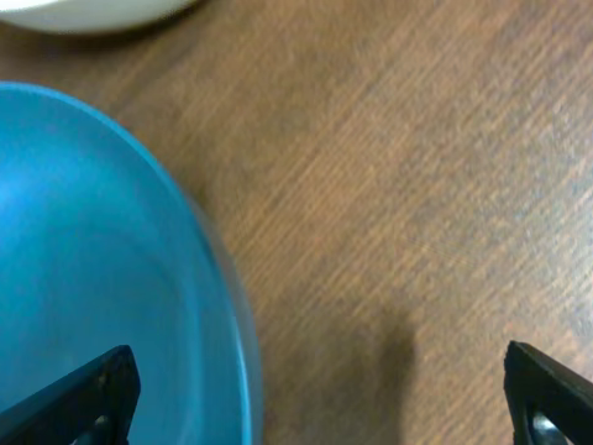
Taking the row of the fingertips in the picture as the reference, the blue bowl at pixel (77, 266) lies above it.
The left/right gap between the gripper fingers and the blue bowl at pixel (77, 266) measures 10.0 cm left.
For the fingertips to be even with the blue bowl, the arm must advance 7.3 cm.
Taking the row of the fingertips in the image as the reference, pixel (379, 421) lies below it.
